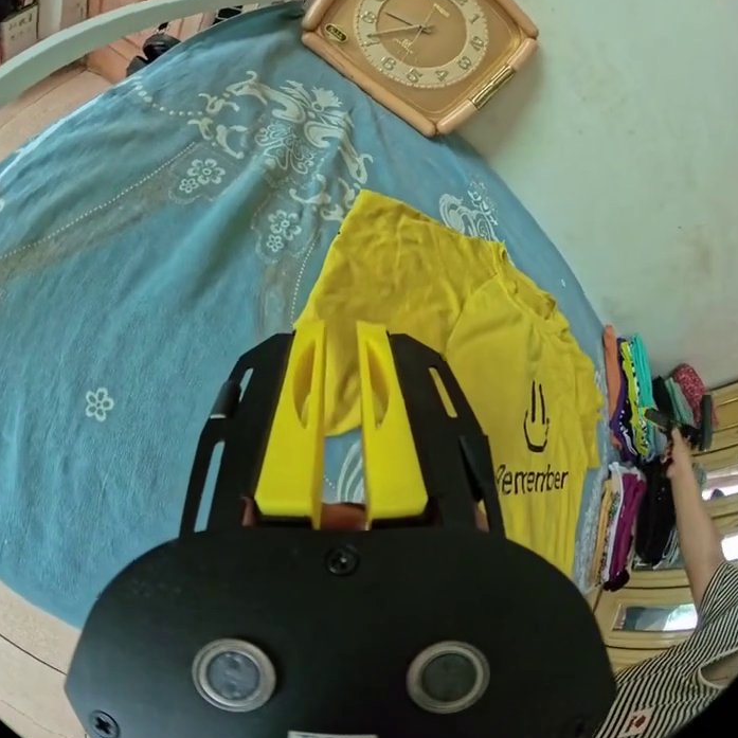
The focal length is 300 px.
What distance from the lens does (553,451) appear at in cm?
63.8

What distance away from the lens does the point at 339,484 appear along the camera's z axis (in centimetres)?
32.0

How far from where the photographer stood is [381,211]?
1.388 feet

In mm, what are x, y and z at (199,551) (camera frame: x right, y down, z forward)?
(-33, 38, 48)

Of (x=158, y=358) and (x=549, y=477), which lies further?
(x=549, y=477)

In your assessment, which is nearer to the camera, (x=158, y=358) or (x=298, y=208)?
(x=158, y=358)

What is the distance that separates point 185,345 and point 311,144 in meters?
0.371

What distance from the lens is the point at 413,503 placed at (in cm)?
6.7

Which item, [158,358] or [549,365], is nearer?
[158,358]

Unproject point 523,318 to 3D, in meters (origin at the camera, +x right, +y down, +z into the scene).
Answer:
(0.356, -0.108, 0.631)

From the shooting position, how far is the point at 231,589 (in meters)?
0.044

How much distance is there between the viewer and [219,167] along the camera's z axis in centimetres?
28.4

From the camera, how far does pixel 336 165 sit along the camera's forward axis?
0.392m

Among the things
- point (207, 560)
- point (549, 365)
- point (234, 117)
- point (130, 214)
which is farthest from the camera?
point (549, 365)

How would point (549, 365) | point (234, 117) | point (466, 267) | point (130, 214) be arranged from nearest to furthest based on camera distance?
point (130, 214) < point (234, 117) < point (466, 267) < point (549, 365)

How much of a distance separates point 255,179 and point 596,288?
1.369 meters

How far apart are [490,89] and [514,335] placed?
582mm

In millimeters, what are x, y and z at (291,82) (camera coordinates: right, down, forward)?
(-132, -523, 373)

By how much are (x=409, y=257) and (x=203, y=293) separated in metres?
0.306

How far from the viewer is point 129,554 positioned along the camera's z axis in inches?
7.21

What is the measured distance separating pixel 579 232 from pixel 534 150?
366mm

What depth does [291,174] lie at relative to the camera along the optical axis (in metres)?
0.347

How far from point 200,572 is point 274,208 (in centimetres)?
38.1
